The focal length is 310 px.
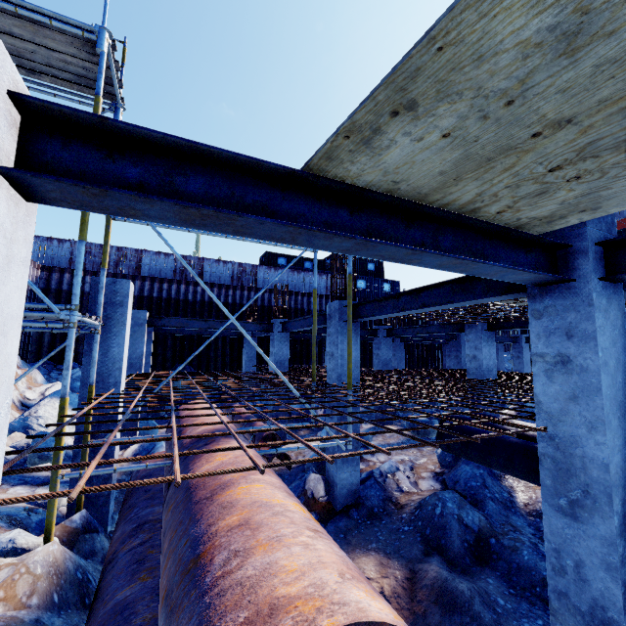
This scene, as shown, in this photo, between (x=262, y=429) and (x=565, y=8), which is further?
(x=262, y=429)

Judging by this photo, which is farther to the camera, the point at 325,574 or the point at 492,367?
the point at 492,367

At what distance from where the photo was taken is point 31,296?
1619 cm

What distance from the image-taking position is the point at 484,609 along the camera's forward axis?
4156 millimetres

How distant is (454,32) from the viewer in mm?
1112

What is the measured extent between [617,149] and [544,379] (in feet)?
7.95

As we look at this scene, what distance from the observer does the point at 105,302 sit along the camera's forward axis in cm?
560

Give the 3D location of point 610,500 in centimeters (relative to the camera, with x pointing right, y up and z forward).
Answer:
(265, -167, 279)

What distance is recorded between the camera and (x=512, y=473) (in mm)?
5629

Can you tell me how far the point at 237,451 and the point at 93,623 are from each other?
184 centimetres

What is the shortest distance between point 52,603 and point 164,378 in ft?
18.2

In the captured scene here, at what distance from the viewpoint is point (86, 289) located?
17766 millimetres

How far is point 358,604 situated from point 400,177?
2.34m

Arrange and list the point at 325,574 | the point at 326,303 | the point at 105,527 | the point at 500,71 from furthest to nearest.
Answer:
the point at 326,303, the point at 105,527, the point at 325,574, the point at 500,71

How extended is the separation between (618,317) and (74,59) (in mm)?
8028

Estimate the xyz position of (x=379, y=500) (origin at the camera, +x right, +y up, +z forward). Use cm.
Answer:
(150, -426, 712)

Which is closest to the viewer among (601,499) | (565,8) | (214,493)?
(565,8)

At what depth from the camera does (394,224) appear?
2432 millimetres

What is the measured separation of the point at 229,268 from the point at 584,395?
22970mm

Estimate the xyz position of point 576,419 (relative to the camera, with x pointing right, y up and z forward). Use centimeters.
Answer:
(258, -104, 306)

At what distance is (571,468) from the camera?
10.1 ft

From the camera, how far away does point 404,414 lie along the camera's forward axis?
16938mm

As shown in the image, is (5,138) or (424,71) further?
(5,138)
